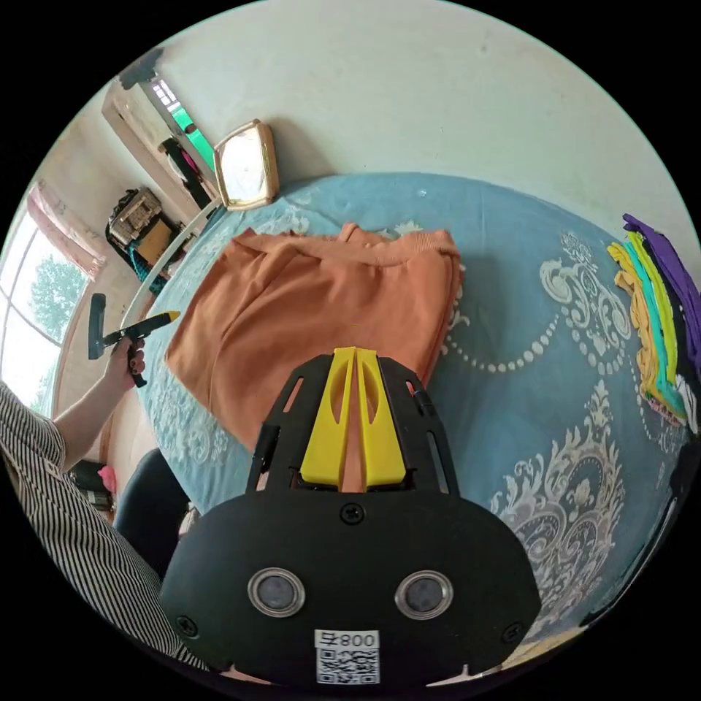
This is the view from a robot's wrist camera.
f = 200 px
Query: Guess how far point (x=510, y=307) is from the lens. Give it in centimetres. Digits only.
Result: 24.6
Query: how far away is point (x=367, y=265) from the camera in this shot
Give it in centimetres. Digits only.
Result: 31.3
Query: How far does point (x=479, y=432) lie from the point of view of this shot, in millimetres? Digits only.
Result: 206
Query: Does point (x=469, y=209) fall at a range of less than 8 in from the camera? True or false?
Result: False.
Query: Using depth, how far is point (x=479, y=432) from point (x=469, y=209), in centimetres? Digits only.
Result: 43.7
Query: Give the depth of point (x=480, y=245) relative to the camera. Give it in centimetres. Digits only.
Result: 29.6
